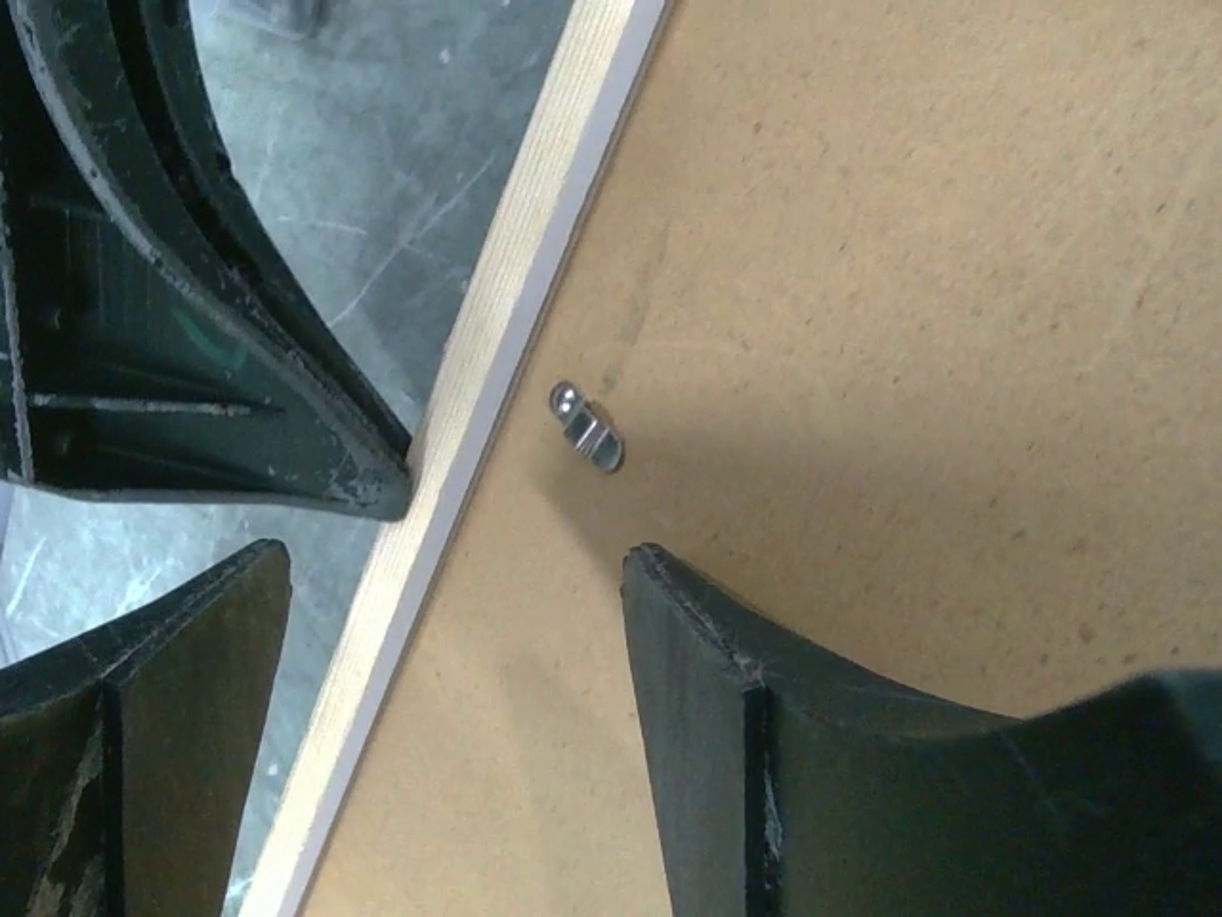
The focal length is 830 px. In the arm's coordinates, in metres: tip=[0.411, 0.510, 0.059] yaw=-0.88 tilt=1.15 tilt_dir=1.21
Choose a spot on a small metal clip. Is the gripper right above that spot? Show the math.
Small metal clip: at (589, 430)
Where the gripper would land: (575, 550)
Offset right in the image ~ 0.006 m
Offset up in the image ~ 0.023 m
Image right, in the arm's axes = (cos(yaw), sin(yaw)) = (cos(-0.88), sin(-0.88)) = (0.637, -0.771)
Image up, in the arm's axes = (-sin(yaw), cos(yaw)) = (0.771, 0.637)
Move = offset right * image right + offset up * image up = 0.006 * (0.637, -0.771) + 0.023 * (0.771, 0.637) = (0.022, 0.010) m
Goal = tip + move = (0.411, 0.510) + (0.022, 0.010) = (0.433, 0.520) m
Length of the move = sqrt(0.022**2 + 0.010**2) = 0.024 m
Lined up (within 0.02 m)? 0.024 >= 0.02, so no
